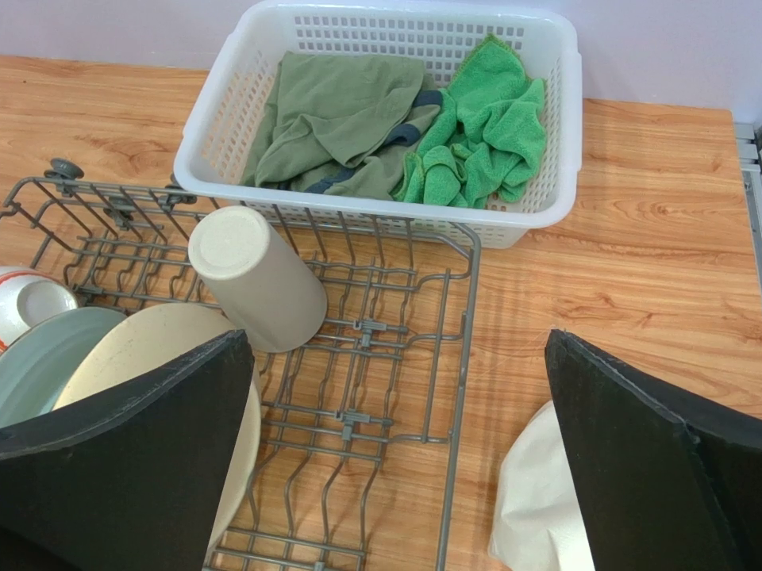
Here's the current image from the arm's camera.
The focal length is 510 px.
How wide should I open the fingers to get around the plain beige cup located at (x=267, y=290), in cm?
6.8 cm
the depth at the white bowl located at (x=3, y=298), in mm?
399 mm
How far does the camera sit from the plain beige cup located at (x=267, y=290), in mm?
376 mm
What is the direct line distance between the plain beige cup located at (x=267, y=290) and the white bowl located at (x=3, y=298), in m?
0.217 m
